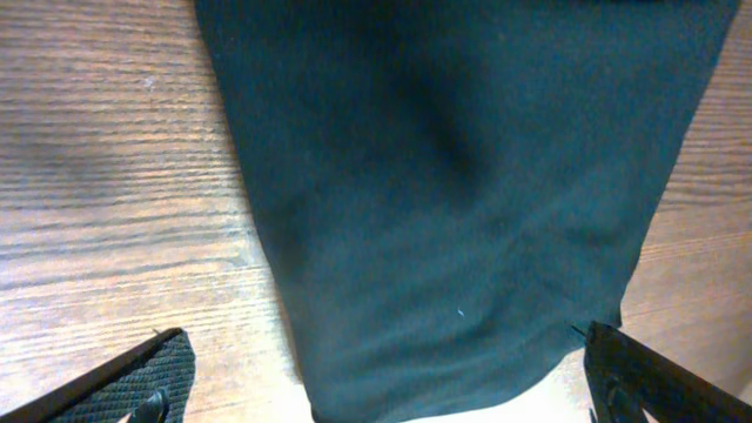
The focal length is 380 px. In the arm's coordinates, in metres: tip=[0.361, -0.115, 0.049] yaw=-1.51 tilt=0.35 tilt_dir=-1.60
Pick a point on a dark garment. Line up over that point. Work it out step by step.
Dark garment: pixel (458, 175)
Spot straight below the gripper: (324, 247)
Gap right in the picture ≈ 0.053 m
Gap up in the picture ≈ 0.021 m
Picture right, in the arm's axes = (cos(yaw), sin(yaw)) = (cos(-1.51), sin(-1.51)) = (0.061, -0.998)
Picture up, in the arm's axes = (-sin(yaw), cos(yaw)) = (0.998, 0.061)
Move = gap right × picture right + gap up × picture up = 0.053 × (0.061, -0.998) + 0.021 × (0.998, 0.061) = (0.024, -0.052) m
New position = tip + move = (0.361, -0.115) + (0.024, -0.052) = (0.385, -0.167) m
Length of the move = √(0.024² + (-0.052)²) = 0.057 m
Lined up already (within 0.02 m)? 0.057 ≥ 0.02, so no
